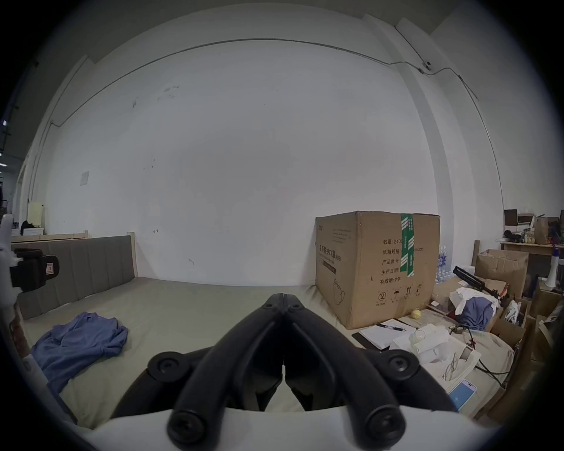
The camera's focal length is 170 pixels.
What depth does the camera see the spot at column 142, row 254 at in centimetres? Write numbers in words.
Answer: one hundred eight centimetres
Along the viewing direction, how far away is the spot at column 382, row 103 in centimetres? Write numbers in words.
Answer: one hundred twenty-one centimetres
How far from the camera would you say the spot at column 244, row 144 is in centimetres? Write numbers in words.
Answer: one hundred fifteen centimetres
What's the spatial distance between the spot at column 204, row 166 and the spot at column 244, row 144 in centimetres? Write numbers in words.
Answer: thirty-four centimetres
